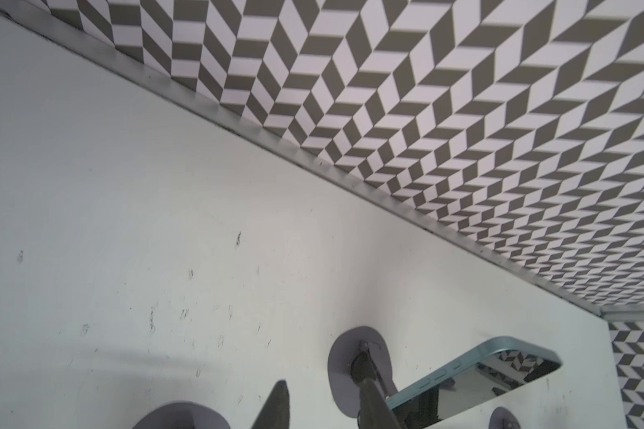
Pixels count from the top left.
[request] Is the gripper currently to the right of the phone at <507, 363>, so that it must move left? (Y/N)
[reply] N
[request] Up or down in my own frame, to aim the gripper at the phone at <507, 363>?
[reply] Down
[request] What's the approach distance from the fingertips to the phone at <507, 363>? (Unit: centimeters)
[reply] Approximately 5.5 cm
